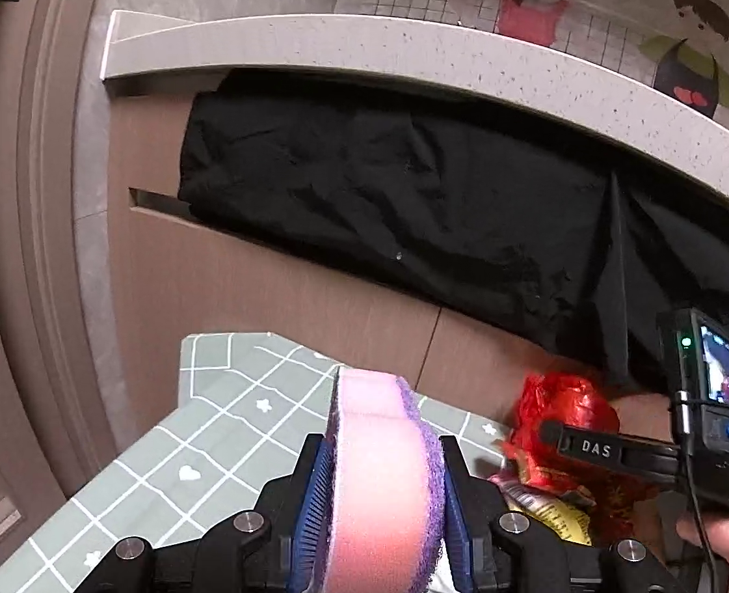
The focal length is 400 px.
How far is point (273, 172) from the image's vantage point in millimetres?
371

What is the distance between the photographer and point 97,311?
540 mm

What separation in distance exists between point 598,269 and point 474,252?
0.333 ft

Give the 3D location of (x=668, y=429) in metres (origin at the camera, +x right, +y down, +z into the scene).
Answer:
(0.303, 0.124, 0.296)

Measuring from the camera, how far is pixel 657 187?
0.811ft

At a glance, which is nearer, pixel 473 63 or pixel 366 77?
pixel 473 63

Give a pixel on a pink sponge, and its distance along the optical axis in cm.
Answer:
[378, 487], 8.4 cm

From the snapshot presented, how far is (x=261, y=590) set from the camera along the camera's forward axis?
0.057 meters

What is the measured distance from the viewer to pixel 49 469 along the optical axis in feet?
1.646

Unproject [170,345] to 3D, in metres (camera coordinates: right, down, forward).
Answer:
(-0.285, 0.065, 0.535)

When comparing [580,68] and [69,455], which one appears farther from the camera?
[69,455]

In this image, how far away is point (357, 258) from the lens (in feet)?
1.211

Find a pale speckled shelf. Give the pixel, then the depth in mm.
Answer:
(378, 51), 282 mm

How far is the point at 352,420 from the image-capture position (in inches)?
4.02

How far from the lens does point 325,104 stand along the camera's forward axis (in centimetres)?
33.4

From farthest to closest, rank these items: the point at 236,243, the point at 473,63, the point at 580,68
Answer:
the point at 236,243
the point at 473,63
the point at 580,68

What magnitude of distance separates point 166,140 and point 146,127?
0.155 feet

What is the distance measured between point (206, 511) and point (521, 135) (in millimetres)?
360

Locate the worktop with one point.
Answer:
(222, 422)

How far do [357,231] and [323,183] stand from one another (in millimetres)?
55
